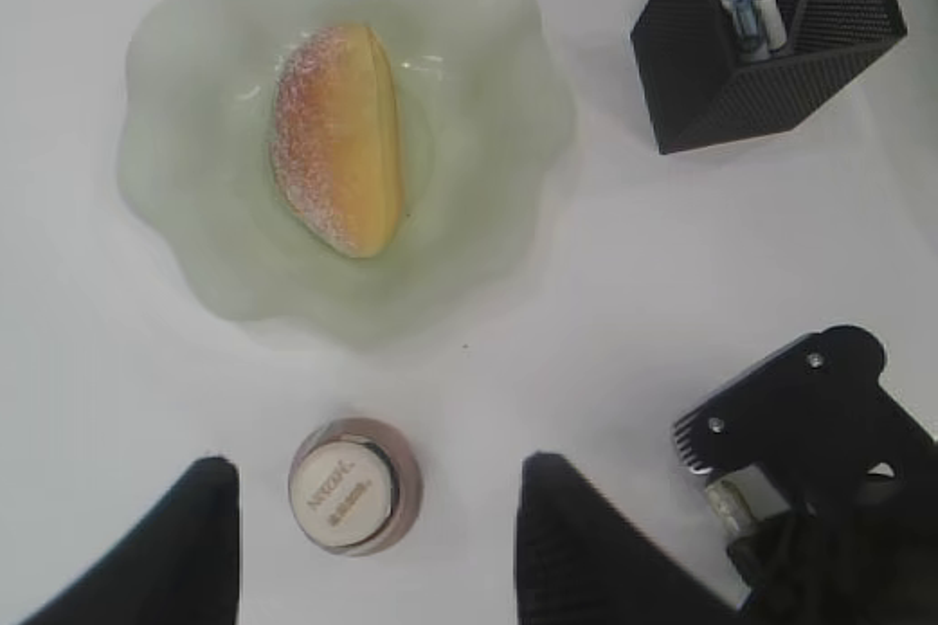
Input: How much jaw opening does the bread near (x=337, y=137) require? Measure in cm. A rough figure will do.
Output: Maybe 6cm.
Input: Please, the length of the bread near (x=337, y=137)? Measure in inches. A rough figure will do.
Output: About 4in, I think.
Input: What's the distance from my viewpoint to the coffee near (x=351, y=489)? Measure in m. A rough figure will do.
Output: That's 0.28m.
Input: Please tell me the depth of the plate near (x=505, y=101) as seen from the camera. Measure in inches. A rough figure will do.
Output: It's 18in away.
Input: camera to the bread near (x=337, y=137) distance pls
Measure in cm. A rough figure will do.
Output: 41cm or so.
